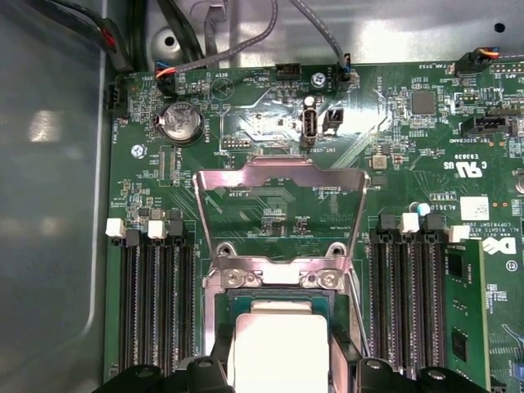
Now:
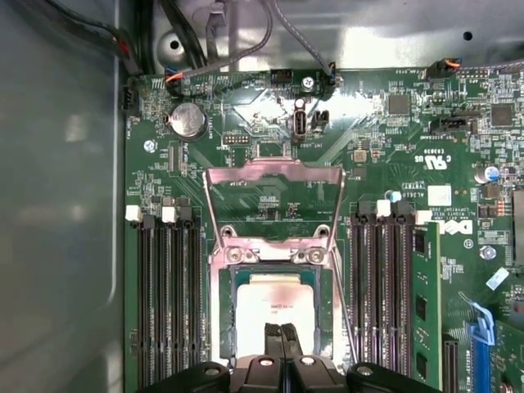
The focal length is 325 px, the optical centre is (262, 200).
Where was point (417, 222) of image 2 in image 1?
[452, 239]
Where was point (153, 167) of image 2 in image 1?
[141, 175]
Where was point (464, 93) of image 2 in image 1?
[500, 90]
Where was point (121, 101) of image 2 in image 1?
[106, 101]
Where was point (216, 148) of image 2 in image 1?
[213, 154]
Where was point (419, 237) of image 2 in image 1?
[454, 257]
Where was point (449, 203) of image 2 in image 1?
[486, 217]
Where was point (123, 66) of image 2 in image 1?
[109, 61]
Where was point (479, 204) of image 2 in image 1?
[522, 218]
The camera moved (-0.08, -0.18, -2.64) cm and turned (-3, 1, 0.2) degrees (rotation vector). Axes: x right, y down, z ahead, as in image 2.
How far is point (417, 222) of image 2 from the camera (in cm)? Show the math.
In image 1: (452, 239)
Lens distortion: small
Without the rotation = (452, 239) rotated by (3, -1, -0.2) degrees = (444, 221)
Shift in x = 444 - 417 = 27 px
Pixels from centre = 444 - 262 = 182 px
Depth = (focal length × move right - pixels from centre × move ahead) / shift = (325 × (-0.08) - 182 × (-2.64)) / 27 = (-26 - (-480.48)) / 27 = 454.48 / 27 = 16.8 cm
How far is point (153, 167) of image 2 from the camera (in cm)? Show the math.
In image 1: (141, 175)
Lens distortion: small
Without the rotation = (141, 175) rotated by (3, -1, -0.2) degrees = (134, 158)
Shift in x = 134 - 153 = -19 px
Pixels from centre = 134 - 262 = -128 px
Depth = (focal length × move right - pixels from centre × move ahead) / shift = (325 × (-0.08) - (-128) × (-2.64)) / (-19) = (-26 - 337.92) / (-19) = -363.92 / (-19) = 19.2 cm
